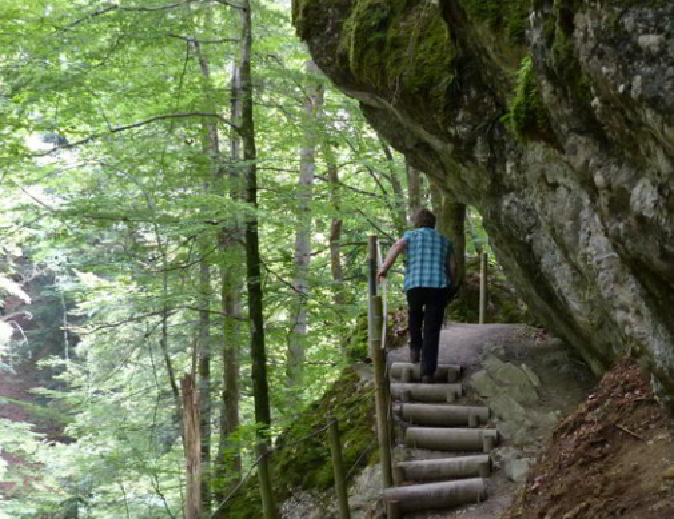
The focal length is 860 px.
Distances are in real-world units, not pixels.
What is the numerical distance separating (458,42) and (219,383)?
10.8 m

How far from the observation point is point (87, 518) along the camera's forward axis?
12613mm

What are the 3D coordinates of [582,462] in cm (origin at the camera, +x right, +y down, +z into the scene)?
(177, 147, 617)

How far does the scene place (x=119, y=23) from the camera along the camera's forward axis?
10.2 metres

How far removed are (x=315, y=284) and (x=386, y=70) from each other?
16.5ft

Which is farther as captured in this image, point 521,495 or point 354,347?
point 354,347

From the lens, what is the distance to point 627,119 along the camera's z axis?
3086mm

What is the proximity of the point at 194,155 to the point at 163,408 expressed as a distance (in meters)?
10.3

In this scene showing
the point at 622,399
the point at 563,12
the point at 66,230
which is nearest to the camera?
the point at 563,12

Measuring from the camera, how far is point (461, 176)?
30.6ft

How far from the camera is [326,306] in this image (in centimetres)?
1296

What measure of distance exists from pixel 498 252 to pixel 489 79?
2.64 meters

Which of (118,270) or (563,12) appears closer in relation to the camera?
(563,12)

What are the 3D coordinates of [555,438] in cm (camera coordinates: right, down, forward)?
(185, 151, 723)

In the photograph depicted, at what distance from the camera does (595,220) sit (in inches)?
254

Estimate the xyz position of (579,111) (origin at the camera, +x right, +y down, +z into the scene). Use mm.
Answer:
(1018, -618, 3665)

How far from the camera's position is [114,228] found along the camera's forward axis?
42.7ft

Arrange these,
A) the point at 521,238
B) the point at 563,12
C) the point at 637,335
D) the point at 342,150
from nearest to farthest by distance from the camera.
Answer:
the point at 563,12
the point at 637,335
the point at 521,238
the point at 342,150

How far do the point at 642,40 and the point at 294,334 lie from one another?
11.5 meters

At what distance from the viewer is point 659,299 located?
3.61m

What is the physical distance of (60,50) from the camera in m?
9.47

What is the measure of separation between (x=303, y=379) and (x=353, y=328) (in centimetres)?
225

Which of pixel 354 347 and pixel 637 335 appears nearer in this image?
pixel 637 335
